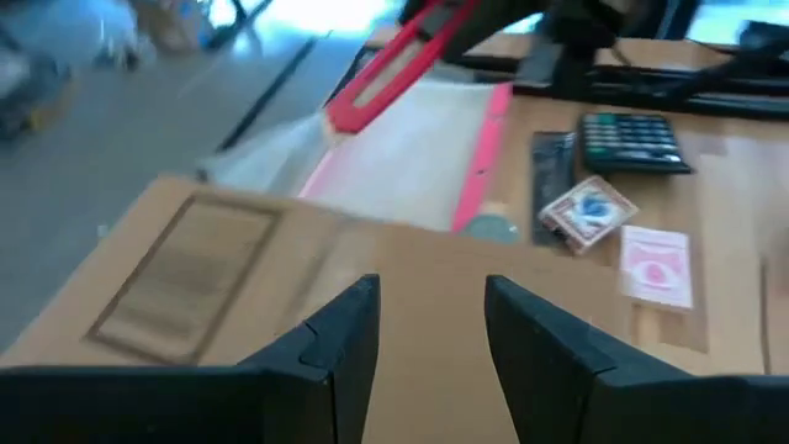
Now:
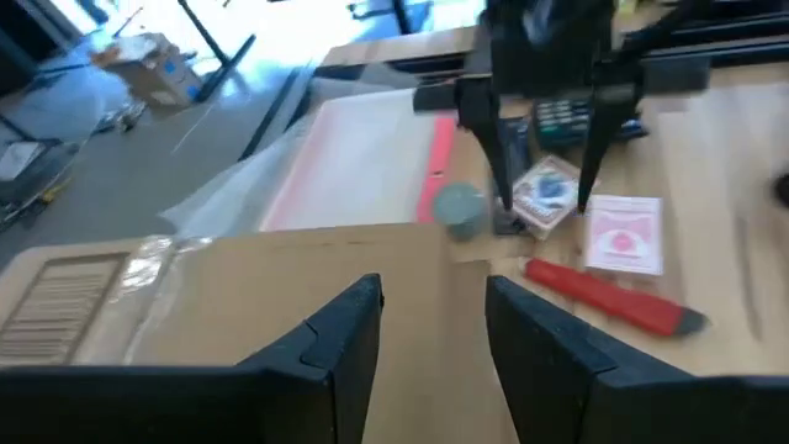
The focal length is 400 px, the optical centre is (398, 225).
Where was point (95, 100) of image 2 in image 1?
[95, 27]
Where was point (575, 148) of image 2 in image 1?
[617, 173]
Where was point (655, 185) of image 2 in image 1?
[687, 222]
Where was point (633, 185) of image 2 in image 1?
[666, 219]
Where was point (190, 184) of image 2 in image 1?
[190, 134]
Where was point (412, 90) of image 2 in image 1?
[464, 87]
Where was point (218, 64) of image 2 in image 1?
[234, 16]
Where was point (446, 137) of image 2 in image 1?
[493, 139]
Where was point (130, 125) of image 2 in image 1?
[132, 61]
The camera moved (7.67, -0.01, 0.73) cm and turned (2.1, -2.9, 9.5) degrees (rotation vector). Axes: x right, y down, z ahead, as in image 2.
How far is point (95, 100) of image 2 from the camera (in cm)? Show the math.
Same point in image 1: (95, 27)
Lens distortion: small
With the camera's turn undone = (95, 27) rotated by (-2.1, 2.9, -9.5) degrees = (104, 100)
Shift in x = 104 - 95 = 9 px, too small to triangulate
Estimated depth ≈ 299.4 cm
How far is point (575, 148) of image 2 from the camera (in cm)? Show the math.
Same point in image 1: (617, 173)
Lens distortion: small
With the camera's turn undone = (617, 173) rotated by (-2.1, 2.9, -9.5) degrees = (632, 149)
Shift in x = 632 - 575 = 57 px
Pixels from centre = 632 - 398 = 234 px
Depth = (focal length · move right - pixels from centre · move ahead) / shift = (400 · 7.67 - 234 · 0.73) / 57 = (3068 - 170.82) / 57 = 2897.18 / 57 = 50.8 cm
